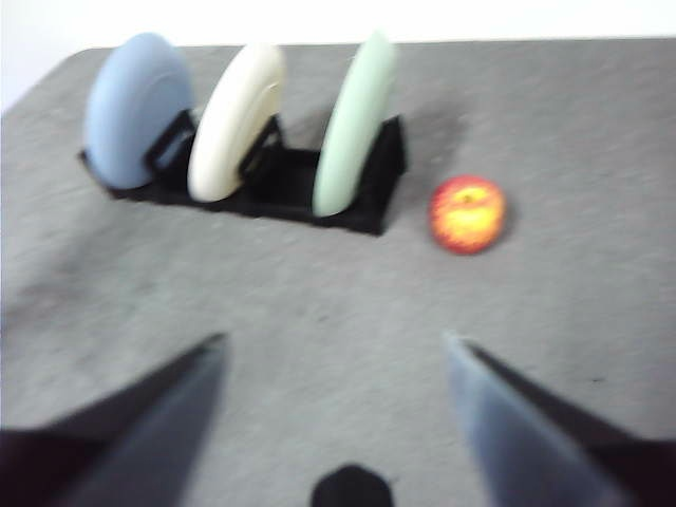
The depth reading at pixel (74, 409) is 47.1 cm.
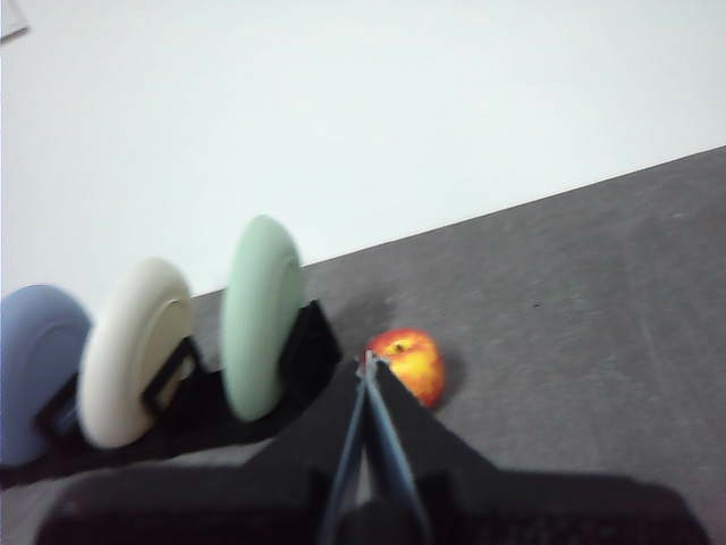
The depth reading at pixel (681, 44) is 65.8 cm.
